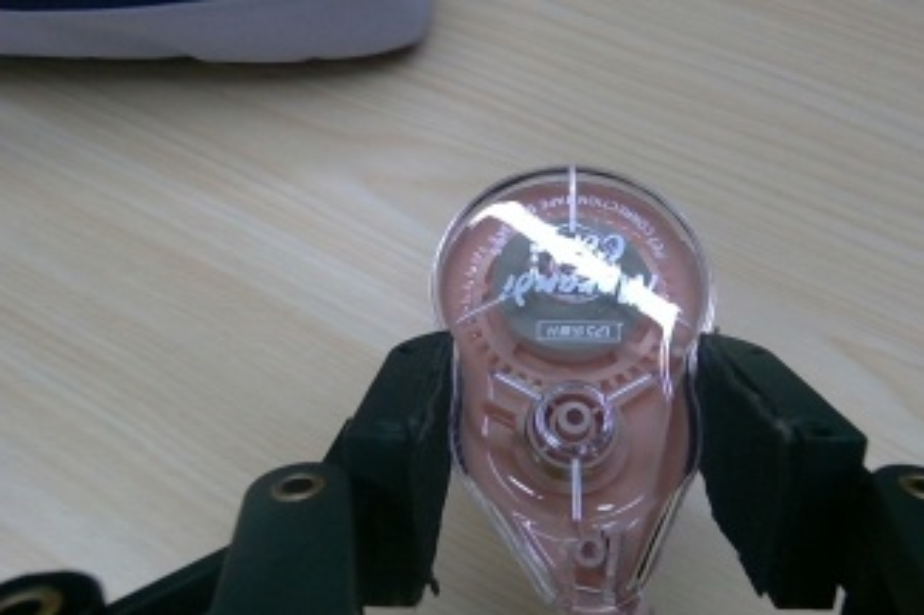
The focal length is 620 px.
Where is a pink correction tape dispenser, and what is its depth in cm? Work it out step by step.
Pixel: (573, 301)
Edge pixels: (454, 423), (690, 423)
Apparent size = 690 − 454 = 236 px
Physical size ≈ 3.3 cm
Distance from the camera = focal length × physical size / apparent size = 620 × 3.3 / 236 = 8.7 cm
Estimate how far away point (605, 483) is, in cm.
8.2
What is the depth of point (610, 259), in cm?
9.4
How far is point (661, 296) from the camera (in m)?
0.093
